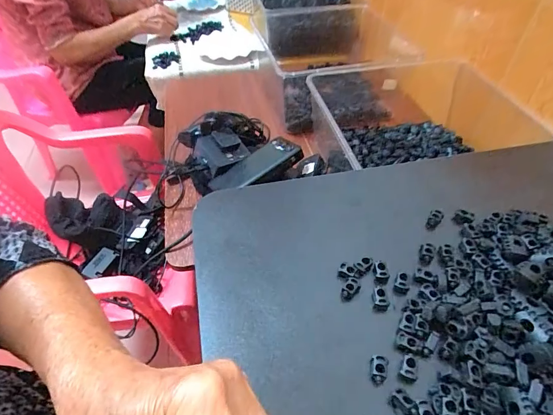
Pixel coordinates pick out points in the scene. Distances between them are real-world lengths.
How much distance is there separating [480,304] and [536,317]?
0.03m

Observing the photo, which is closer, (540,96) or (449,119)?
(540,96)

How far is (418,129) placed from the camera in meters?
0.68

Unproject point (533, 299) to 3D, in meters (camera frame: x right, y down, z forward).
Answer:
(0.172, 0.062, 0.245)

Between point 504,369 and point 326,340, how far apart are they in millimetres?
105

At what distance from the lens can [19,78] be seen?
113.2 centimetres

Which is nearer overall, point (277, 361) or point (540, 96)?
point (277, 361)

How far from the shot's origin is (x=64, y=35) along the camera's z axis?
3.422ft

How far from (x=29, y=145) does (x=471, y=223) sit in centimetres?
162.5

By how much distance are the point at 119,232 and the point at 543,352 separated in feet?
2.42

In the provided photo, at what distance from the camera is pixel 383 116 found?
0.80 m

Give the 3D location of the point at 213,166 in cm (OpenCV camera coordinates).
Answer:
(-10.9, -7.0, 61.3)

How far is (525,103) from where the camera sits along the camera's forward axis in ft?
1.82

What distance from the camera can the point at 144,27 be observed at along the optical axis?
1186 mm

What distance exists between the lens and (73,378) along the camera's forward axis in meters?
0.17

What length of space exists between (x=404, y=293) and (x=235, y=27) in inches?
50.35

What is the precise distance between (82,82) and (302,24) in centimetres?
74.6

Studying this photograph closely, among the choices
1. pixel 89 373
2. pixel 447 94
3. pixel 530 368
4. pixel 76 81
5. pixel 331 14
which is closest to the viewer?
pixel 89 373

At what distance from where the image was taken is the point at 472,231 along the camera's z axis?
29.9 centimetres

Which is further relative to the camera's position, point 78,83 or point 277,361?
point 78,83

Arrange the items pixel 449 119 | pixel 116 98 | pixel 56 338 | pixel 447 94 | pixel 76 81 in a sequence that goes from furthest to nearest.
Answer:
pixel 116 98 > pixel 76 81 > pixel 447 94 > pixel 449 119 > pixel 56 338

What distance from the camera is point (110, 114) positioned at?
1248mm

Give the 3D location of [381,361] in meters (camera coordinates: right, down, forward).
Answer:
(0.066, 0.097, 0.226)
